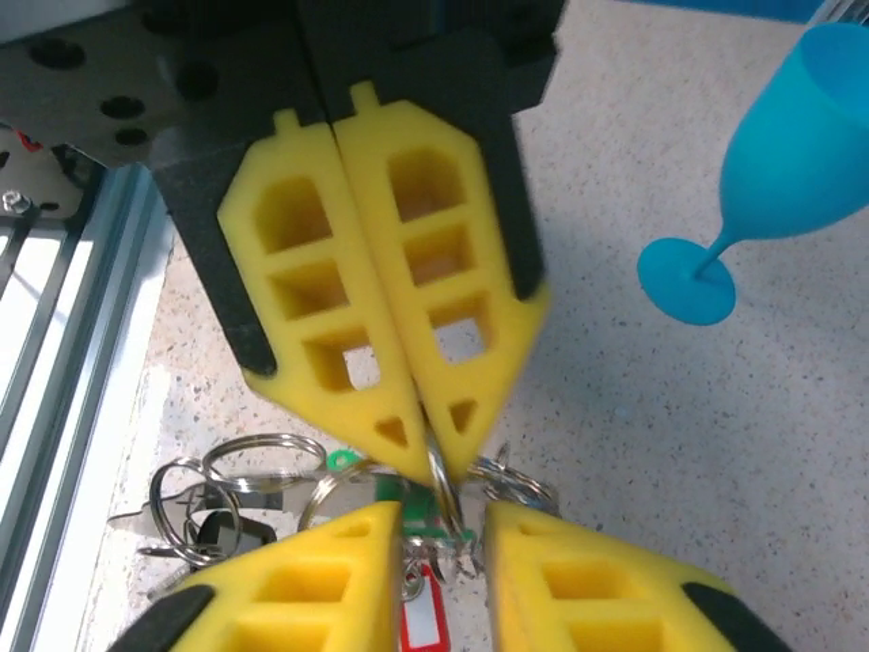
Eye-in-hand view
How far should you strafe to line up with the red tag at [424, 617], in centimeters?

0.8 cm to the left

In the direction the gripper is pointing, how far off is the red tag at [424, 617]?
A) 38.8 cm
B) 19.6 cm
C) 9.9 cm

C) 9.9 cm

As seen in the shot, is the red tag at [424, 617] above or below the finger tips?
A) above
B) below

B) below

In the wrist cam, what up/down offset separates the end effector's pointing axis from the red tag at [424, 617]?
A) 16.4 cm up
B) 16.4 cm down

B) 16.4 cm down

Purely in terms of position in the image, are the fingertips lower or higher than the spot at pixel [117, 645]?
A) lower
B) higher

B) higher

